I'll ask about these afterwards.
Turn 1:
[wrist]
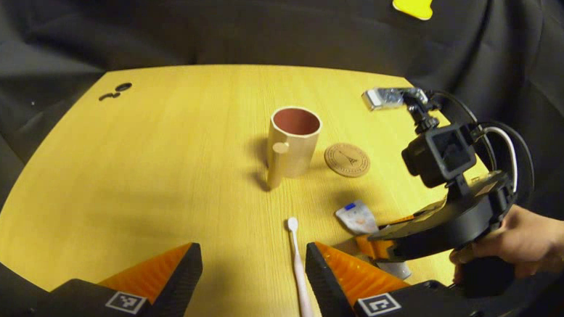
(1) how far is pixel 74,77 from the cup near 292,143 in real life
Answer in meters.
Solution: 0.797
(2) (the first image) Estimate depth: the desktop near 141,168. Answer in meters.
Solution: 0.344
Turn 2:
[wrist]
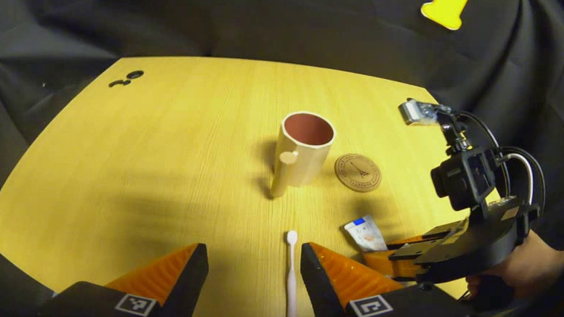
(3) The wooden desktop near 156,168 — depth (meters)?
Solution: 0.327
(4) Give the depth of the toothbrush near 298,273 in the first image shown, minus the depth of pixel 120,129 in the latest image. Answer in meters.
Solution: -0.103
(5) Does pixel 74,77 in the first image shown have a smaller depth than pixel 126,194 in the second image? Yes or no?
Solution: no
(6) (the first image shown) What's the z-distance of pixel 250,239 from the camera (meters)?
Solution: 0.294
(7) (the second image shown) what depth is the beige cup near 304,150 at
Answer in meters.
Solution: 0.291
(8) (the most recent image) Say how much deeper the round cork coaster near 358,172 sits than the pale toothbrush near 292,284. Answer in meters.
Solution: 0.153
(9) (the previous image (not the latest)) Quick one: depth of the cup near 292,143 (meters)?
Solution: 0.323
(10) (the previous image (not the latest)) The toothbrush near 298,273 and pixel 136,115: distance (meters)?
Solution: 0.472
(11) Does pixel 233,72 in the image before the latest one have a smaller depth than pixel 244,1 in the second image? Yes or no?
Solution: no
